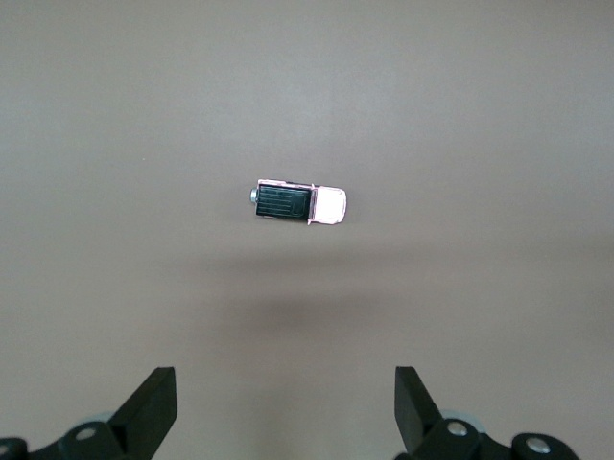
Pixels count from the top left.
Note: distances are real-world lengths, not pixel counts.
How much is the distance from pixel (43, 214) to pixel (120, 185)?

Around 12.5 centimetres

Pixel (43, 214) and pixel (454, 433): which is further from the camera?

Pixel (43, 214)

does the camera sit more than 28 centimetres from pixel (590, 120)
Write 1 for yes and 0 for no.

1

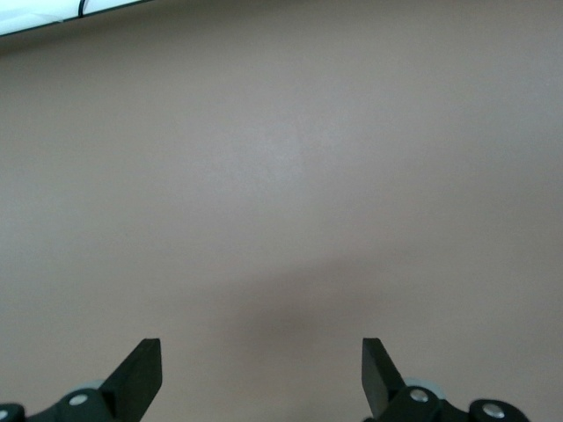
How much is the distance from pixel (540, 64) to pixel (160, 205)?

Around 65.5 centimetres

does the camera sit more than 29 centimetres from pixel (475, 136)
Write 1 for yes and 0 for no.

1

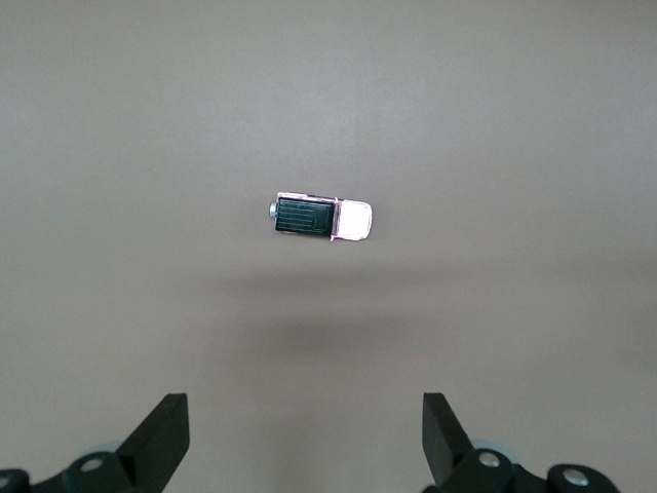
How much is the distance from pixel (561, 86) to pixel (629, 138)?

Around 11.6 centimetres

does the camera sit more than 90 centimetres from pixel (586, 120)
Write 1 for yes and 0 for no.

0

